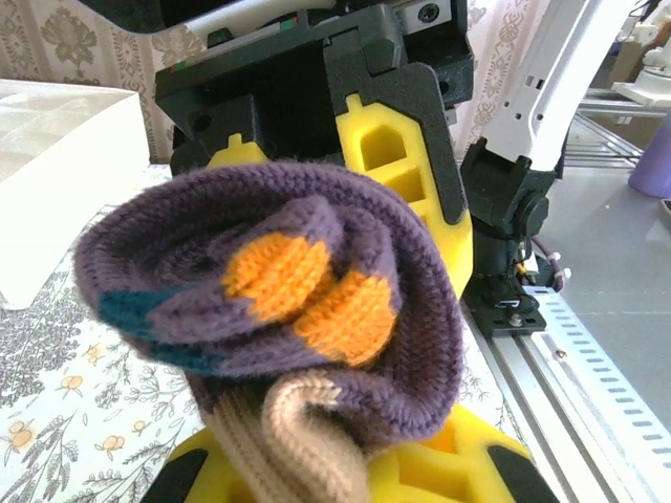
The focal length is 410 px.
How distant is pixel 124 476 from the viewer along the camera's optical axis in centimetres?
27.0

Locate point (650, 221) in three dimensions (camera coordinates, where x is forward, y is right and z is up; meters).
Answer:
(0.625, 0.482, 0.047)

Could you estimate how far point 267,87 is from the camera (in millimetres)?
115

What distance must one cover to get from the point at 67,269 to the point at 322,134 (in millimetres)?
400

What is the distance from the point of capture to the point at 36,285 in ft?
1.26

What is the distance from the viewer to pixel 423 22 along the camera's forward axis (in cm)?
11.4

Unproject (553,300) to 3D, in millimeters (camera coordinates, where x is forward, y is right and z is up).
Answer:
(455, 240, -54)

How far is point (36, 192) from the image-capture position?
0.38m

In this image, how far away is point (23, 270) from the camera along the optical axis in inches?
14.42

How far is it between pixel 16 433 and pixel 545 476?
38.2 cm

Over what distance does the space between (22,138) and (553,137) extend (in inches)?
21.15

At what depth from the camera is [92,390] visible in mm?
316

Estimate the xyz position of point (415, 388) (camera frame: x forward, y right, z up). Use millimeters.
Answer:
(64, 12, -21)

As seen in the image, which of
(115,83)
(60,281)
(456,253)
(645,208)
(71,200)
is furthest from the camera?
(645,208)

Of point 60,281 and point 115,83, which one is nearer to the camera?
point 60,281

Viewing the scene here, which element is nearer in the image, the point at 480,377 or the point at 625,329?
the point at 480,377

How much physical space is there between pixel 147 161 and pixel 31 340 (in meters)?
0.33

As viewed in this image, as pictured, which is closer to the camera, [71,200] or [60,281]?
[60,281]

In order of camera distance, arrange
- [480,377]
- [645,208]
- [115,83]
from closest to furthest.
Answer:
[480,377]
[115,83]
[645,208]

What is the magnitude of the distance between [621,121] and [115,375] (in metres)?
1.26

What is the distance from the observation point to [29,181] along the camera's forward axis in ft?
1.20

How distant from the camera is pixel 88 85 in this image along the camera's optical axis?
54.4 centimetres

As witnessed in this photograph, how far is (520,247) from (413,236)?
429 millimetres
